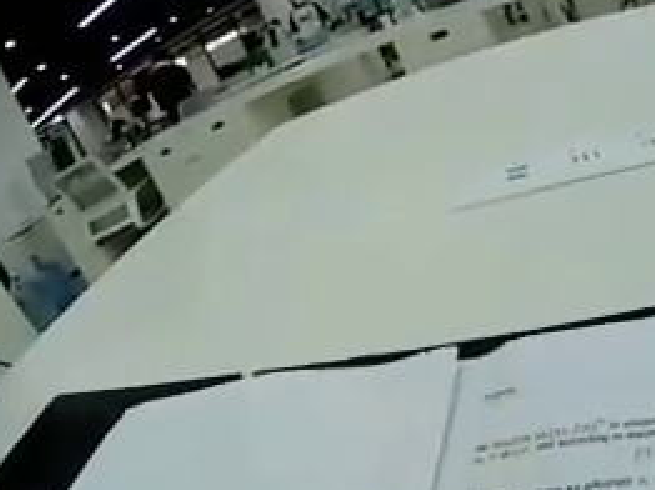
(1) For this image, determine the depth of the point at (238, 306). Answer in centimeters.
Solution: I'd estimate 31.5 centimeters.
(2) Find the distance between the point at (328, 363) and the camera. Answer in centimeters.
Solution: It's about 21.7 centimeters away.
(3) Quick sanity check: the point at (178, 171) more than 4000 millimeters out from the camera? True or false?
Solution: False
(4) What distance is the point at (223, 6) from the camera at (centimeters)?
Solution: Its depth is about 556.1 centimeters.
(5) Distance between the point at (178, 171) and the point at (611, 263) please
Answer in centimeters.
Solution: Estimated: 266.8 centimeters.
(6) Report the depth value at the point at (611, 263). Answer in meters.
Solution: 0.185 meters.
